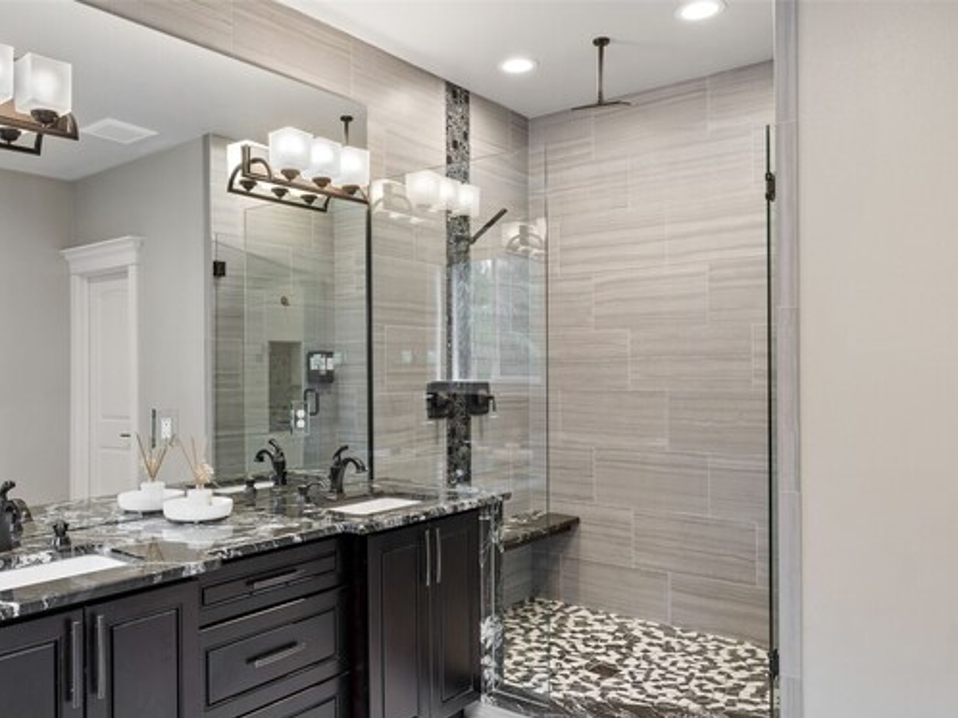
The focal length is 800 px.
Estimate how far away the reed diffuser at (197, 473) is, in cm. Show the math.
Opposite edges: (189, 437), (204, 502)
Actual size ≈ 24.9 cm
Apparent size = √((204 − 189)² + (502 − 437)²) = 67 px
Depth = focal length × actual size / apparent size = 800 × 24.9 / 67 = 297.3 cm
